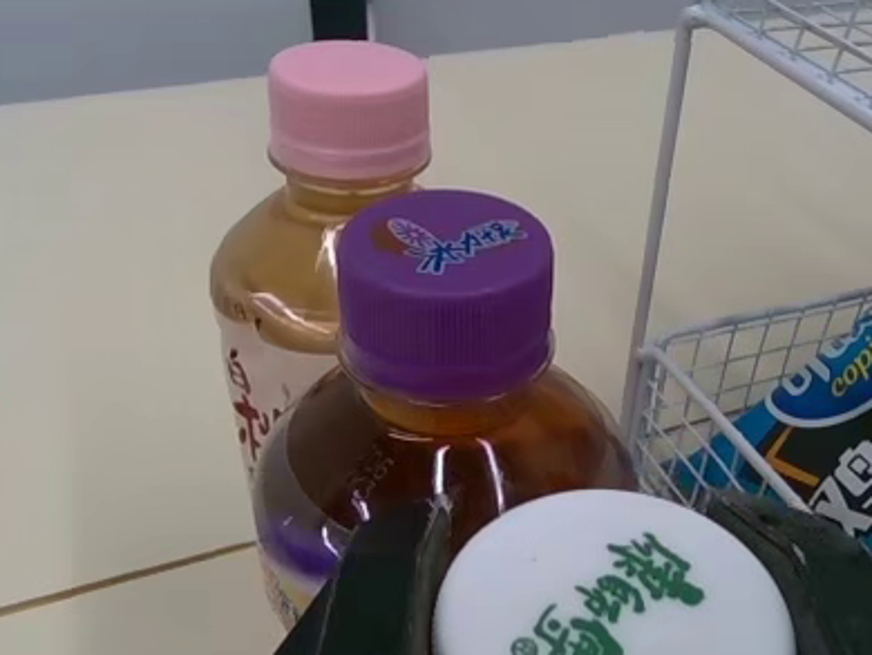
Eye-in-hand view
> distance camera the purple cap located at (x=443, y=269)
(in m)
Roughly 0.107 meters from the viewpoint.
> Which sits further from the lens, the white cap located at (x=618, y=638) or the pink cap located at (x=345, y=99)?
The pink cap is the farther one.
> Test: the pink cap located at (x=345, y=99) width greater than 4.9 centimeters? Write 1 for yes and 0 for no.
0
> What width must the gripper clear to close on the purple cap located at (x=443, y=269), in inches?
Best guess: 1.0 inches.
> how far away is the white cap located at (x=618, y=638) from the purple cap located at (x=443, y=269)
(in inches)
2.1 inches or so.
